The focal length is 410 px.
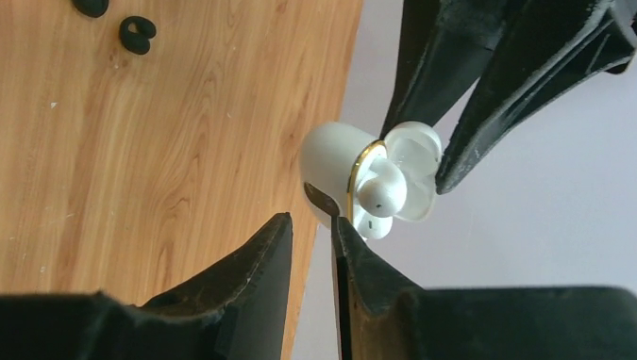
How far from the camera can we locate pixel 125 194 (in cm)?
30.7

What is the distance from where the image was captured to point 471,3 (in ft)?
0.49

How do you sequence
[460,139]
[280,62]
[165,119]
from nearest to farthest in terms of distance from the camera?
1. [460,139]
2. [165,119]
3. [280,62]

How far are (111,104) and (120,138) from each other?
0.083ft

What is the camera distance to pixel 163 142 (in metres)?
0.33

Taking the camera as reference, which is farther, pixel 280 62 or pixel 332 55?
pixel 332 55

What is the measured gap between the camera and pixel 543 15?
0.12 m

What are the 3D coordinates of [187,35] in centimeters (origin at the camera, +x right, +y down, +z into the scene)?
(-10.7, -11.9, 33.1)

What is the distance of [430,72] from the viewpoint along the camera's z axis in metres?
0.15

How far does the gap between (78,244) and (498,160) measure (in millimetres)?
526

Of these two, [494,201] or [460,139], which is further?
[494,201]

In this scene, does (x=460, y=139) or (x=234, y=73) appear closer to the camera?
(x=460, y=139)

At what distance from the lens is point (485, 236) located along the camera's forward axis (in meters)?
0.58

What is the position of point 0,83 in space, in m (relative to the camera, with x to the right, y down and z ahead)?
(-0.170, -0.052, 0.217)

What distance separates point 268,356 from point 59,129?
229 mm

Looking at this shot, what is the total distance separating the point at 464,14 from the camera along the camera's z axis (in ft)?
0.49

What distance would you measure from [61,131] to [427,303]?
0.916ft

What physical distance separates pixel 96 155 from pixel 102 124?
2.1 centimetres

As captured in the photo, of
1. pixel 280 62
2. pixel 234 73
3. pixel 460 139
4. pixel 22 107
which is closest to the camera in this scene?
pixel 460 139

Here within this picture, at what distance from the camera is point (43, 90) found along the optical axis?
0.780 ft

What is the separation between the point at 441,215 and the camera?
60.6cm

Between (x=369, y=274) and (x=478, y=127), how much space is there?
7.6 cm

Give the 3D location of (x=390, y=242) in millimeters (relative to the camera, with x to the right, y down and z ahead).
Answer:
(113, 98, 633)
